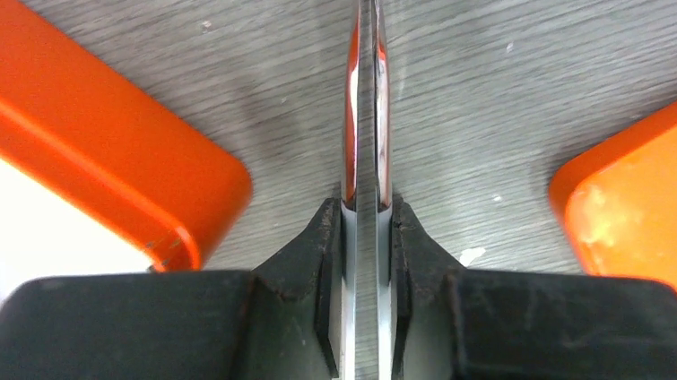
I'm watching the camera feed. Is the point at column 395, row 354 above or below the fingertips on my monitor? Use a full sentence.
In the photo, the point at column 395, row 354 is below the fingertips.
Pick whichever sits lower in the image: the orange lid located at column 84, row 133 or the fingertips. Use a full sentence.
The fingertips are lower in the image.
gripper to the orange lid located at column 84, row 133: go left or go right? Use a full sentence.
The orange lid located at column 84, row 133 is positioned to the gripper's left.
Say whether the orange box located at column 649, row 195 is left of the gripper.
no
